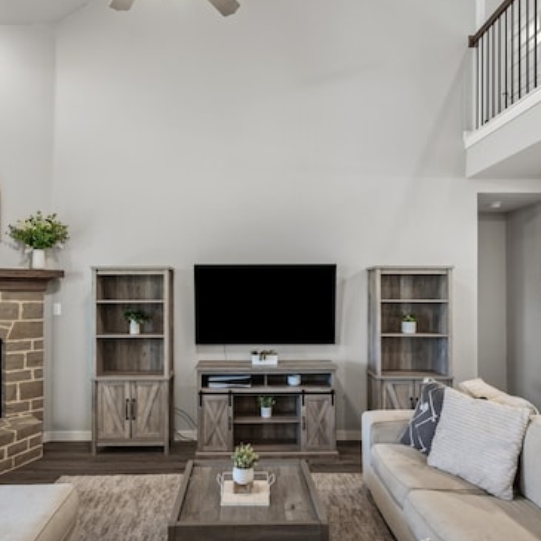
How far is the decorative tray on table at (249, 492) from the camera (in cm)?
229.1
